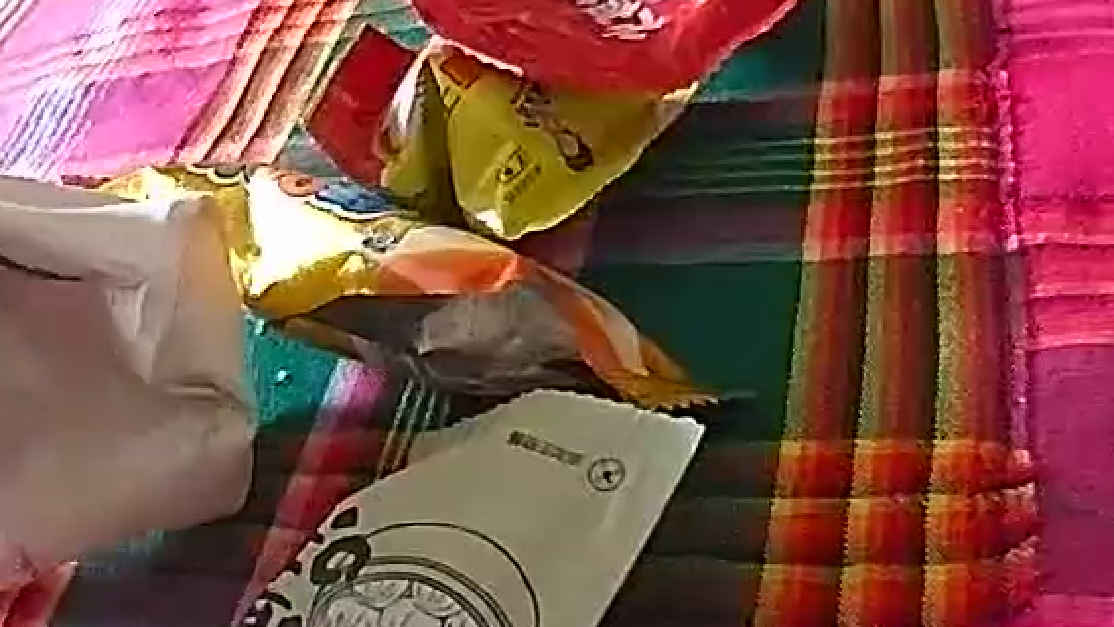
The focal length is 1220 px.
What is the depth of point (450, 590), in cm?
13.6
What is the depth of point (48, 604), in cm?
19.2
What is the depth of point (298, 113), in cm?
25.6
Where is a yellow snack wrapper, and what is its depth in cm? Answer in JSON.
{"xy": [340, 267], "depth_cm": 17.7}
